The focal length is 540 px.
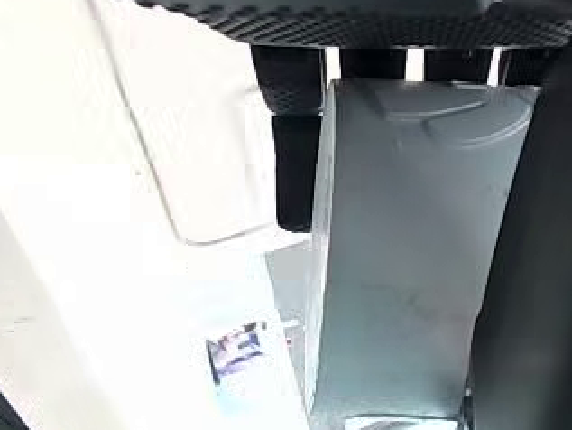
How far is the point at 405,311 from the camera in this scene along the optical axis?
3.53 inches

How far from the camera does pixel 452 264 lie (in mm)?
86

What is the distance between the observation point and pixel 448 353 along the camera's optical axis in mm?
90

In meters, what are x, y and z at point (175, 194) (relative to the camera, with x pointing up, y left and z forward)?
(0.035, 0.169, 0.904)

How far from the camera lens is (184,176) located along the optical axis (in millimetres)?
891

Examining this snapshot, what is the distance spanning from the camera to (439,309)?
8.8 cm

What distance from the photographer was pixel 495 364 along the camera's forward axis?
0.069 meters

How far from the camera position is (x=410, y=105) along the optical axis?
95 millimetres

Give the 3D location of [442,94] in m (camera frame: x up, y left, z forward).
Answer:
(0.022, -0.029, 0.096)

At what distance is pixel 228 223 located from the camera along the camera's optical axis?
3.172ft

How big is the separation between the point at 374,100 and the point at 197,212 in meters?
0.852

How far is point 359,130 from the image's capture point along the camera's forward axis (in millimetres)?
93

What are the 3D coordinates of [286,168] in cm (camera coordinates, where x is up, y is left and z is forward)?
(1.2, 0.0, 14.4)
